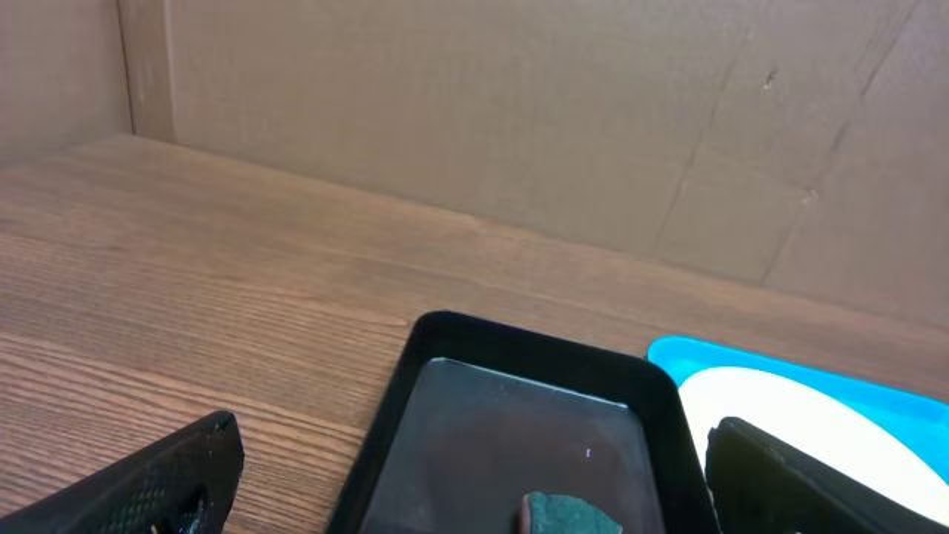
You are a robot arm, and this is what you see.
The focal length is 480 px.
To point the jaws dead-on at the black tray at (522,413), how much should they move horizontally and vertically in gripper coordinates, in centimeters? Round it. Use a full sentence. The sideways and vertical offset from the gripper's axis to the black tray at (522,413) is 3 cm right and 17 cm down.
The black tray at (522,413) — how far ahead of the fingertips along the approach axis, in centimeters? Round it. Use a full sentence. The forward distance from the fingertips along the gripper's pointing direction to the black tray at (522,413) is 19 cm.
